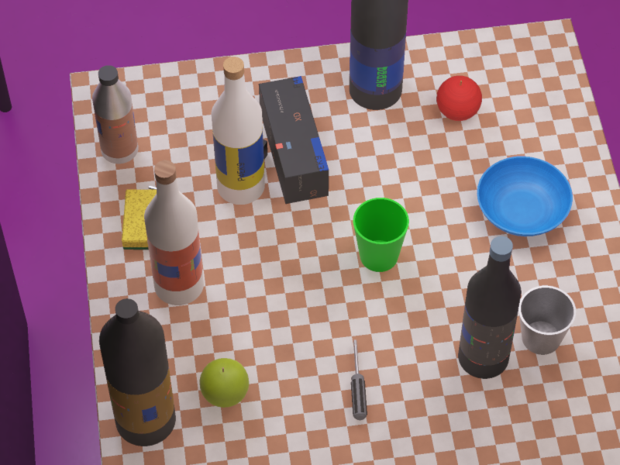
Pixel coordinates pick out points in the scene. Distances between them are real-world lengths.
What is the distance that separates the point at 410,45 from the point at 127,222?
0.587 metres

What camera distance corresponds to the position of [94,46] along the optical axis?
395.5cm

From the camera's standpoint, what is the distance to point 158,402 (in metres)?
2.427

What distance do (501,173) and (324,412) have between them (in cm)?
50.0

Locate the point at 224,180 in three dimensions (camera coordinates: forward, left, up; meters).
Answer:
(2.707, 0.133, 0.081)

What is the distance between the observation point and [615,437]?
2521 millimetres

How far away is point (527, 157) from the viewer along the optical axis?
9.022 feet

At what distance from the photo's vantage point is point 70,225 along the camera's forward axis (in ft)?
12.088

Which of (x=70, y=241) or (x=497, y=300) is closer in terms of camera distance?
(x=497, y=300)

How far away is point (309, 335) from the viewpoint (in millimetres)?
2617

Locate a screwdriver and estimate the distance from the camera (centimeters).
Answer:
(358, 390), 254.2 centimeters

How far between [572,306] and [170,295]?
1.963 ft

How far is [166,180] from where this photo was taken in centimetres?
241.5

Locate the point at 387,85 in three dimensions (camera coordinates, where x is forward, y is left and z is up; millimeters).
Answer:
(2805, -125, 236)

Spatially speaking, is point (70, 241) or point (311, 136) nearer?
point (311, 136)

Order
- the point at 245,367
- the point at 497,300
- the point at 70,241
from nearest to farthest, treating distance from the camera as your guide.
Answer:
the point at 497,300
the point at 245,367
the point at 70,241

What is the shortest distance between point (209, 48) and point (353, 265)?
54.33 inches

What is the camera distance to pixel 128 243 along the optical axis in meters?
2.687
